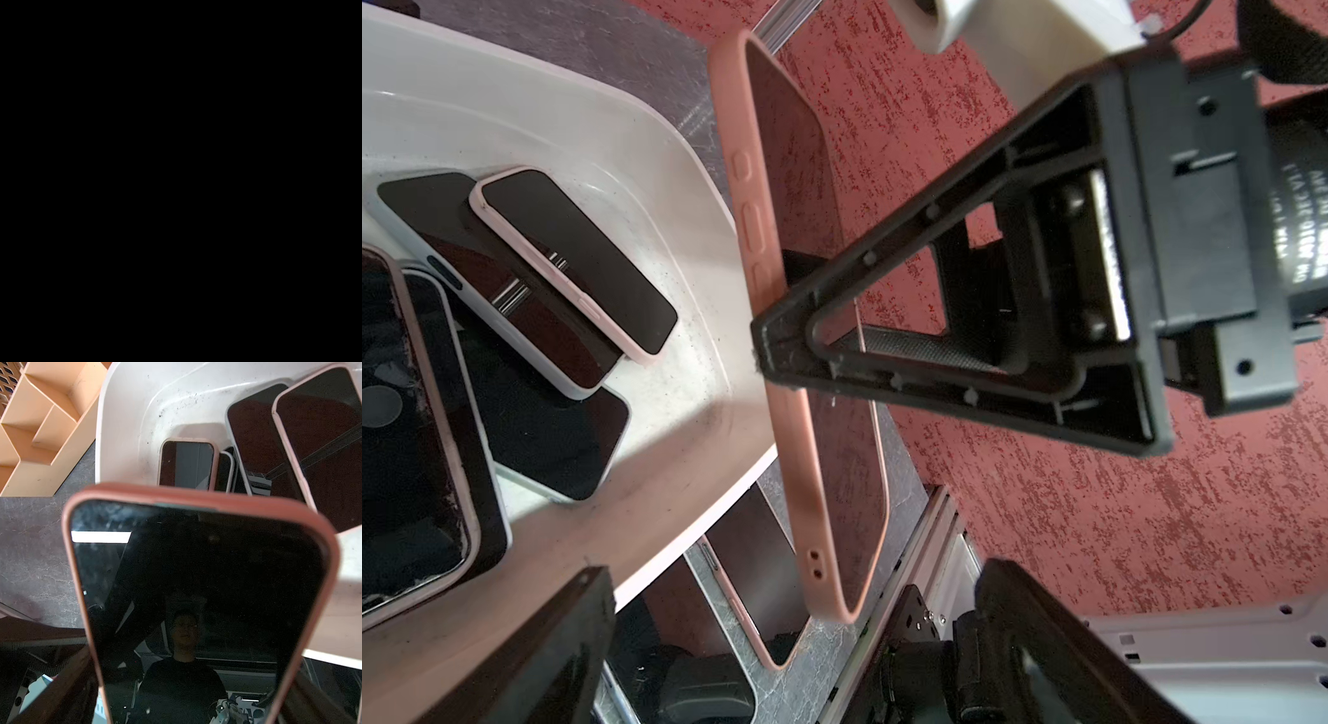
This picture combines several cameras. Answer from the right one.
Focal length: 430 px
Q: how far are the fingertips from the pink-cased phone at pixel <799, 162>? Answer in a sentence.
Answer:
Distance from the claw tips to the pink-cased phone at pixel <799, 162> is estimated at 4.3 inches.
